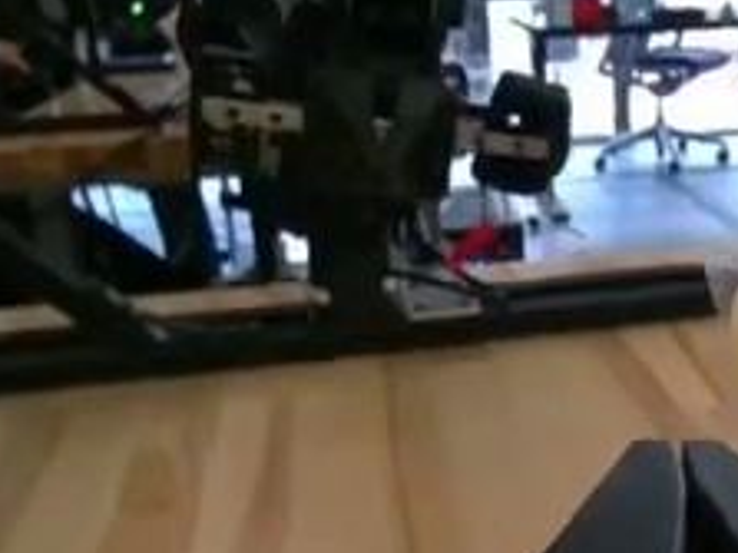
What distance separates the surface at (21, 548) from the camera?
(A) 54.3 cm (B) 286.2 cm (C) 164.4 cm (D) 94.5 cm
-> (A)
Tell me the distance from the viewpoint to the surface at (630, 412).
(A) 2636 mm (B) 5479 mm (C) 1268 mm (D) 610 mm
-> (D)
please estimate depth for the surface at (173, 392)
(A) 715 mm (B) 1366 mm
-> (A)
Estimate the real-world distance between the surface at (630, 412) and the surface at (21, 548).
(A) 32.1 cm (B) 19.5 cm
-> (A)
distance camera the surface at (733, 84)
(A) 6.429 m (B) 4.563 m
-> (B)
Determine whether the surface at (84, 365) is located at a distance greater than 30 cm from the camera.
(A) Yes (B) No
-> (A)
